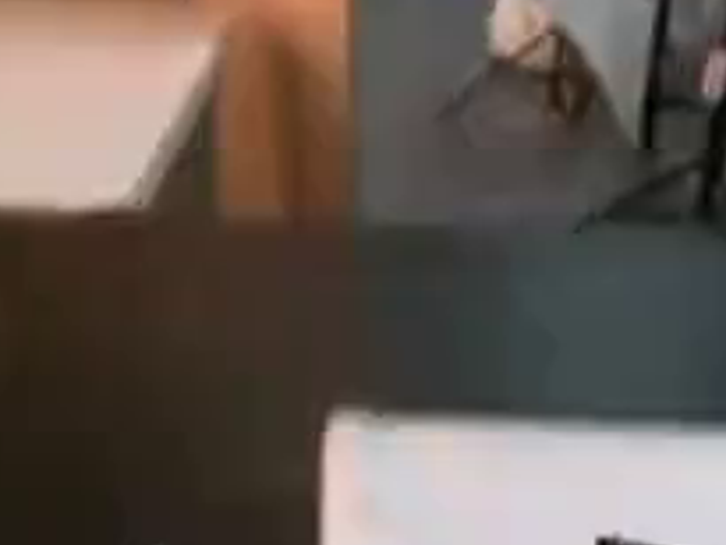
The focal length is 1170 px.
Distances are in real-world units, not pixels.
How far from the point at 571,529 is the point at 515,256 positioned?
25.6 cm

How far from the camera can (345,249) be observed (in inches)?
26.63

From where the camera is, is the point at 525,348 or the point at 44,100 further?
the point at 44,100

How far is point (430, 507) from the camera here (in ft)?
1.478

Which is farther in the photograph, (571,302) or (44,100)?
(44,100)

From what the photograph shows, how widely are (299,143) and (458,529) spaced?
0.829m

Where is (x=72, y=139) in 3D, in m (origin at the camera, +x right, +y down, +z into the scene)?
(-0.210, -0.096, 0.845)

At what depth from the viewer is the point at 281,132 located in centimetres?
124.5

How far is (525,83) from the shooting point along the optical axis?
13.211 ft

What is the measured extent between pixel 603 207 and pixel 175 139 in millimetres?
2072

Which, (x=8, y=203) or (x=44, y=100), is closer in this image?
(x=8, y=203)

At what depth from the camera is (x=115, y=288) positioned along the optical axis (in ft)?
2.030

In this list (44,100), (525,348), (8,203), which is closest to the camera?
(525,348)

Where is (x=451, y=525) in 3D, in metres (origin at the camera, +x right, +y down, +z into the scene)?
(0.033, 0.095, 0.439)

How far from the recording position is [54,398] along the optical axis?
515 mm

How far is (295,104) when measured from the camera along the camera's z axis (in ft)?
3.994

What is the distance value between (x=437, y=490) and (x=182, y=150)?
0.519 metres

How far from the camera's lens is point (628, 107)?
343.2cm

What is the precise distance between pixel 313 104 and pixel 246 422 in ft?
2.406

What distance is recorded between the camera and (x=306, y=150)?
1217mm

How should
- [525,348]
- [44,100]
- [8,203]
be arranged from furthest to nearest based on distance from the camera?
1. [44,100]
2. [8,203]
3. [525,348]

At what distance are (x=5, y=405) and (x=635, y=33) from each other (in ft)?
10.574

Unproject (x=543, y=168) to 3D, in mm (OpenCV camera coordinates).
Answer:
(503, -291, 3290)
